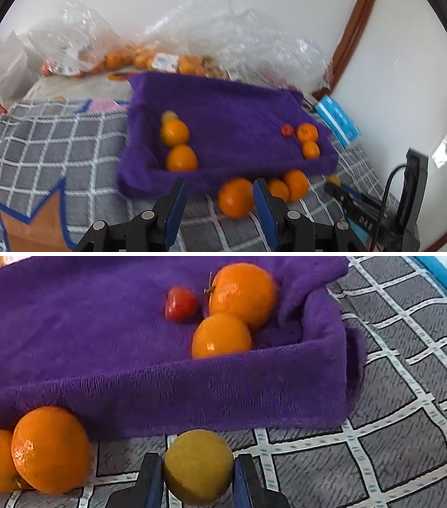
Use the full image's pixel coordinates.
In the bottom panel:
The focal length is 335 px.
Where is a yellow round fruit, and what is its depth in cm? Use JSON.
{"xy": [199, 460], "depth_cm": 10.6}
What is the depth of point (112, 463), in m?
0.154
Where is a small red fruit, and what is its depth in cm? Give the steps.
Pixel: (181, 304)
Edge pixels: (165, 305), (200, 305)
Apparent size = 200 - 165 = 35 px
Physical size ≈ 2.2 cm
Depth = focal length × physical size / apparent size = 335 × 2.2 / 35 = 21.1 cm
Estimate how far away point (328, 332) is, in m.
0.144
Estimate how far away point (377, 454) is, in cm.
12.9
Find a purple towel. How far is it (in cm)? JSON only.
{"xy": [94, 314], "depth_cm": 24.7}
